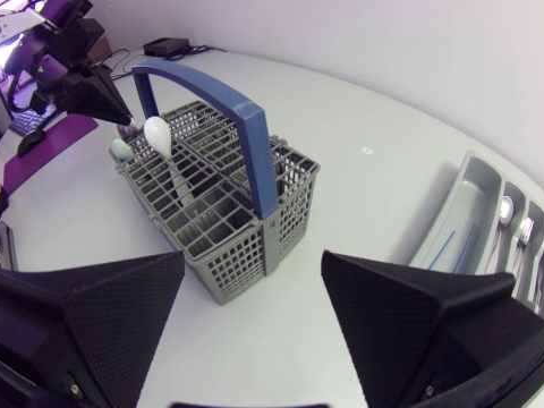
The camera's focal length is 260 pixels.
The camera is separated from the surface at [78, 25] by 17 cm.
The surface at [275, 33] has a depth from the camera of 68 cm.
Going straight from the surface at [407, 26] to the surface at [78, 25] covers 63 cm.
